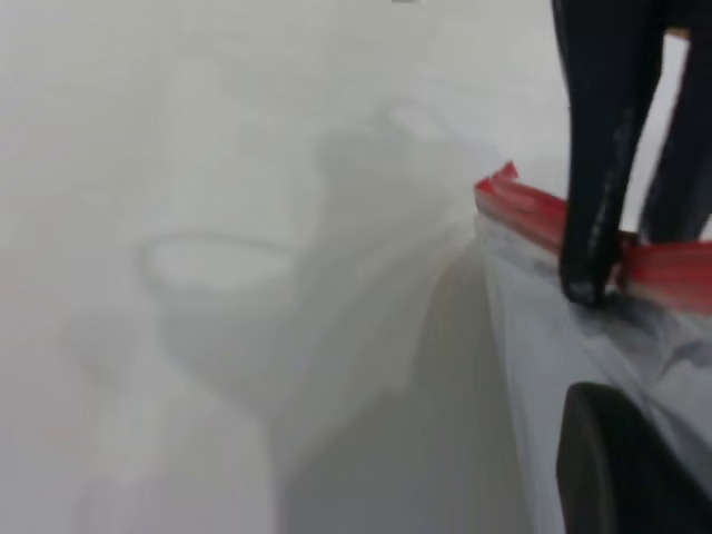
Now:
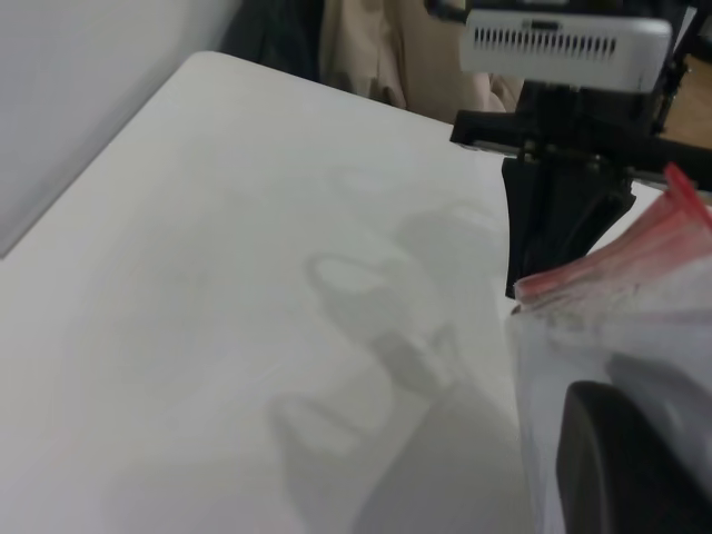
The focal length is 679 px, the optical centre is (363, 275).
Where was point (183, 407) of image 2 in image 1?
[63, 278]
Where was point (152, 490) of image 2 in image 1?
[29, 373]
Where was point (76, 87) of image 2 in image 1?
out of view
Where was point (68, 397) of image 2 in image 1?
out of view
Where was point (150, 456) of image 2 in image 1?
[25, 335]
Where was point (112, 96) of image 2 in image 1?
out of view
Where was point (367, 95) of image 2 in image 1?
out of view
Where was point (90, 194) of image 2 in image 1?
out of view
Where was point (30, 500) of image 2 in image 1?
out of view
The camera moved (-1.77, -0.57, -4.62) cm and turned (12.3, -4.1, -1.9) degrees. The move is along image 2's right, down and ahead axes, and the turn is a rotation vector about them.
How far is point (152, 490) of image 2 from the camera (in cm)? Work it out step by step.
Match in image 1: (29, 373)
Lens distortion: small
With the camera's turn undone = (29, 373) rotated by (-12.3, 4.1, 1.9) degrees = (66, 512)
Shift in x = 66 − 152 = -86 px
Pixels from centre = 66 − 363 = -297 px
Depth = (focal length × move right − pixels from centre × move ahead) ÷ shift = (679 × (-1.77) − (-297) × (-4.62)) ÷ (-86) = (-1201.83 − 1372.14) ÷ (-86) = -2573.97 ÷ (-86) = 29.9 cm
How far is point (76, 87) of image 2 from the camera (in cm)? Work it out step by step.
Match in image 1: out of view, so can't triangulate
Depth by eye ≈ 46.9 cm
